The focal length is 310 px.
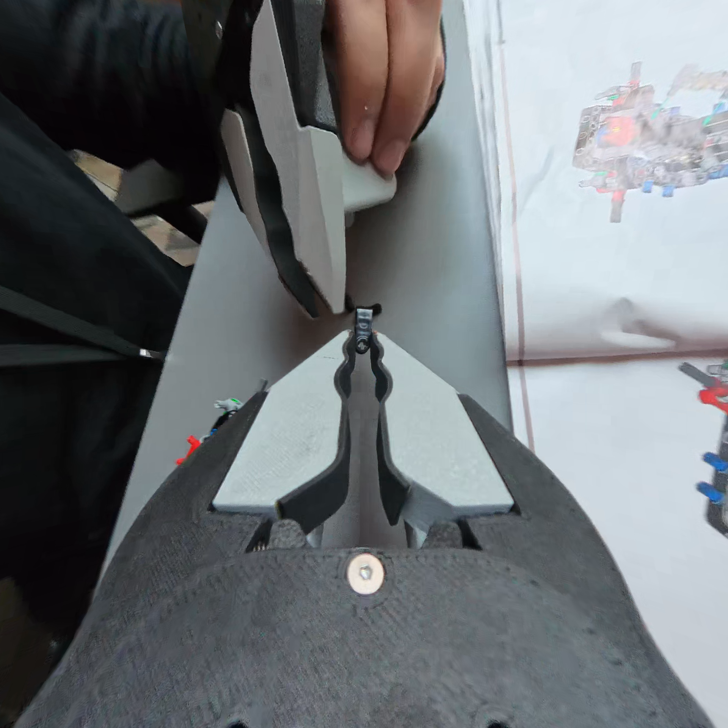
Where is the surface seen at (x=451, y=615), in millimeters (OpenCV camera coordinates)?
(13, 37, 45)

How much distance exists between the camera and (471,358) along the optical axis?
0.509ft

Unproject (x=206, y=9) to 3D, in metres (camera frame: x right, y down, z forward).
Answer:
(-0.063, -0.143, 0.123)

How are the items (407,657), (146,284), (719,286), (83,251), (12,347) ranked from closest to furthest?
(407,657)
(719,286)
(12,347)
(83,251)
(146,284)

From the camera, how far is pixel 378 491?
0.161 metres

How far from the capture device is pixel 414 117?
12.5 cm

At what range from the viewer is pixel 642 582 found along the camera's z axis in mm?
106

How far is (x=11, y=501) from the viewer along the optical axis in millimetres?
222

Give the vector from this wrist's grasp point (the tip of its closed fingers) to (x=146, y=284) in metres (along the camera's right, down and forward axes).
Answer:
(-0.210, -0.063, 0.142)

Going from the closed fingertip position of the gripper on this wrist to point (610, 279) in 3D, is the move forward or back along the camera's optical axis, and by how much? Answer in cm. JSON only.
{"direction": "back", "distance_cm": 3.2}

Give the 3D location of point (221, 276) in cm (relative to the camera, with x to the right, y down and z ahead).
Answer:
(-12.5, -7.7, 26.8)

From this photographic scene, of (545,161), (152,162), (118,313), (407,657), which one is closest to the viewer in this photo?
(407,657)

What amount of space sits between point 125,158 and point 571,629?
1.638 ft

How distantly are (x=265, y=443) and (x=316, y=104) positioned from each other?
0.361ft

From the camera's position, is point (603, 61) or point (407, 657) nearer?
point (407, 657)

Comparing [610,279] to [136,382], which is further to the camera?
[136,382]

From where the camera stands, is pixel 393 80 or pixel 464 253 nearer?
pixel 393 80

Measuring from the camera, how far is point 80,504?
26.9 centimetres

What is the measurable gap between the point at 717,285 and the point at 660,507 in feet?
0.266

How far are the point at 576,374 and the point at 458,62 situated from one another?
218 mm

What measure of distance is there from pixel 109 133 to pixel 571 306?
0.441 meters

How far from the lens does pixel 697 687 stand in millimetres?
95

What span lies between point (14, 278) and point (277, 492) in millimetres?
288

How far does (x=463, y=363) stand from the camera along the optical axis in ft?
0.513

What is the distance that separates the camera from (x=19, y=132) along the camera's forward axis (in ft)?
0.780

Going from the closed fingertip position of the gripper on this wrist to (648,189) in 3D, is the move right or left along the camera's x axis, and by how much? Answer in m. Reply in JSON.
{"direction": "right", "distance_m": 0.120}

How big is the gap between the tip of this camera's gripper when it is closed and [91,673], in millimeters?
130
